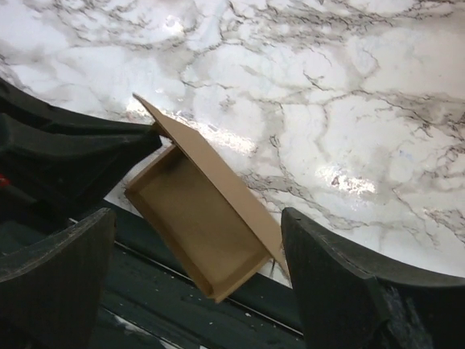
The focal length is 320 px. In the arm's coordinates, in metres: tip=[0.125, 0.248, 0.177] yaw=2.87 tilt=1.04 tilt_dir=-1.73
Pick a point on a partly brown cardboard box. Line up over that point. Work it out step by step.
Partly brown cardboard box: at (222, 235)
Spot straight below the gripper: (236, 219)
Gap right in the picture ≈ -0.013 m
Gap up in the picture ≈ -0.015 m
Picture right, in the arm's axes = (cos(yaw), sin(yaw)) = (cos(2.87), sin(2.87)) = (-0.963, 0.268)
Picture up, in the arm's axes = (-sin(yaw), cos(yaw)) = (-0.268, -0.963)
Move = gap right × picture right + gap up × picture up = -0.013 × (-0.963, 0.268) + (-0.015) × (-0.268, -0.963) = (0.017, 0.011) m
Goal = tip + move = (0.125, 0.248) + (0.017, 0.011) = (0.142, 0.259) m
Distance to move = √(0.017² + 0.011²) = 0.02025 m
Lined up before the move (within 0.02 m)? 0.02025 ≥ 0.02, so no
